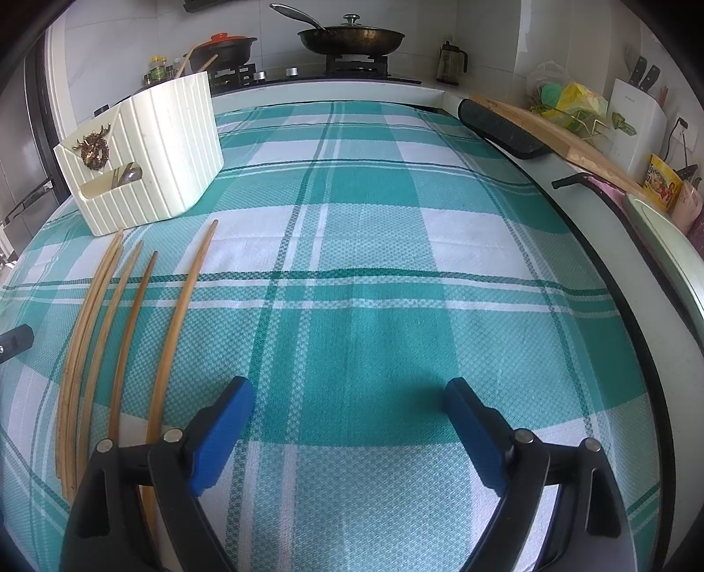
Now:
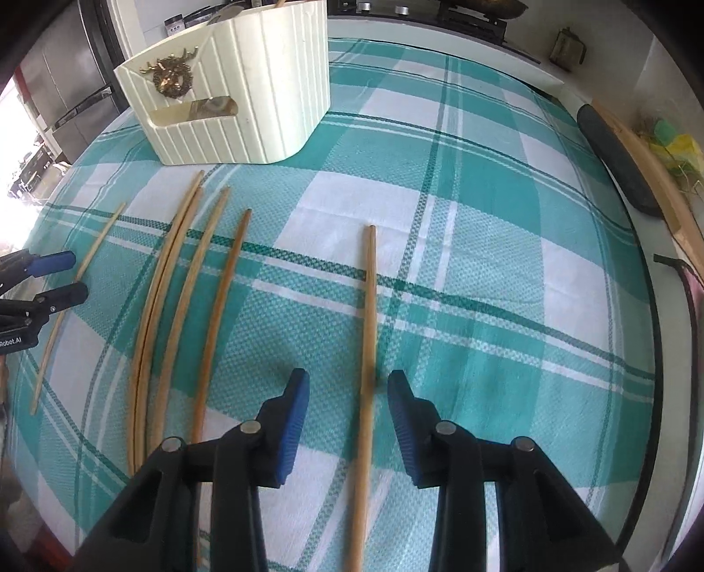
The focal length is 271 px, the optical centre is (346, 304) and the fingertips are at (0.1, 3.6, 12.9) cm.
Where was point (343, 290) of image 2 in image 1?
[227, 290]
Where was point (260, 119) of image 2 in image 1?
[160, 178]
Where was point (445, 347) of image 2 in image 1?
[325, 313]
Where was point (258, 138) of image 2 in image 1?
[160, 195]
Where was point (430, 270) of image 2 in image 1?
[304, 257]
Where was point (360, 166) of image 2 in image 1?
[244, 201]
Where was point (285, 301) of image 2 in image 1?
[180, 310]
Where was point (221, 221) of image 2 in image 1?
[135, 266]
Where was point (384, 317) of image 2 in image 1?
[263, 302]
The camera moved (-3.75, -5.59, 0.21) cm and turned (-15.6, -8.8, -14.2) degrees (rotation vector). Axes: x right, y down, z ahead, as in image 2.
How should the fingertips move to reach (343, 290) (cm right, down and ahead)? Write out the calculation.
In image 1: (227, 290)
Lens distortion: small
Corrected for the turn = (227, 290) rotated by (15.6, 8.8, 14.2) degrees = (284, 192)
Disparity in y = 192 - 290 = -98 px
Pixels from centre = 192 - 304 = -112 px
Depth = (focal length * move down - pixels from centre * move ahead) / disparity = (271 * (-5.59) - (-112) * 0.21) / (-98) = (-1514.89 - (-23.52)) / (-98) = -1491.37 / (-98) = 15.2 cm
Right of the camera = (x - centre x) * depth / focal length = (343 - 346) * 15.2 / 271 = -0.2 cm
Down from the camera = (y - centre y) * depth / focal length = (290 - 304) * 15.2 / 271 = -0.8 cm
Offset = (right, down, depth) - fingertips = (-0.2, -0.8, 15.2) - (0.1, 3.6, 12.9) = (-0.3, -4.4, 2.3) cm
Between the fingers? no
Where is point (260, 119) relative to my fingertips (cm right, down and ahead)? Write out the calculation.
In image 1: (160, 178)
Lens distortion: too large to triangulate
Estimated depth: about 14.7 cm
Right of the camera: about -5.9 cm
Down from the camera: about -12.6 cm
Offset = (right, down, depth) - fingertips = (-5.9, -12.6, 14.7) - (0.1, 3.6, 12.9) = (-6.0, -16.2, 1.8) cm
Between the fingers? no
